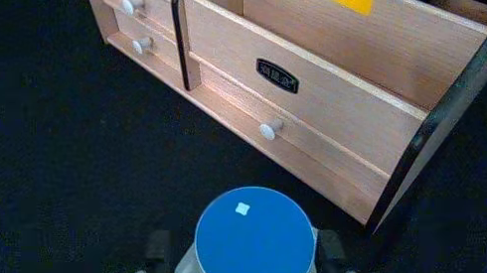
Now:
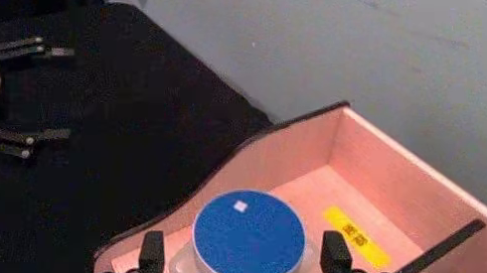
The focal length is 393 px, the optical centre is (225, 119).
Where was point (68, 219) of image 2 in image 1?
[37, 2]
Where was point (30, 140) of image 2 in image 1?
out of view
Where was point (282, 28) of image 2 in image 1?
out of view
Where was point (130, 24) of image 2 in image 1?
out of view
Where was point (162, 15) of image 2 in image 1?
out of view
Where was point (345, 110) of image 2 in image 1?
out of view
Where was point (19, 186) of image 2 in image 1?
out of view
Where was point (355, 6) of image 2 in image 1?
out of view
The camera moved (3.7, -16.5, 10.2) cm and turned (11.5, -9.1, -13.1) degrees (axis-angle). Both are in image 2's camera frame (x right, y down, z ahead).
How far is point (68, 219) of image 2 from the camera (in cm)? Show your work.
Match in image 1: (37, 2)
Lens distortion: small
With the camera's turn undone = (37, 2) rotated by (-11.5, 9.1, 13.1) degrees = (134, 59)
Parallax in y = 59 - 219 = -160 px
Pixels from centre = 59 - 119 = -60 px
Depth = (focal length * move down - pixels from centre * move ahead) / parallax = (393 * (-16.5) - (-60) * 10.2) / (-160) = (-6484.5 - (-612)) / (-160) = -5872.5 / (-160) = 36.7 cm
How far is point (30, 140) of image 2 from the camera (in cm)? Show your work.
Match in image 1: out of view, so can't triangulate
Estimated depth ≈ 27.0 cm
